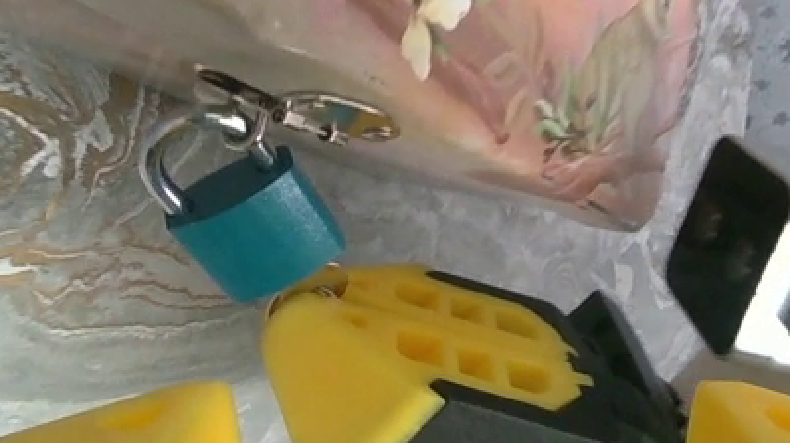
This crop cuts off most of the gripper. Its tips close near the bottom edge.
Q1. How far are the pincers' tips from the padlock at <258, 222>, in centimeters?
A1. approx 5.8 cm

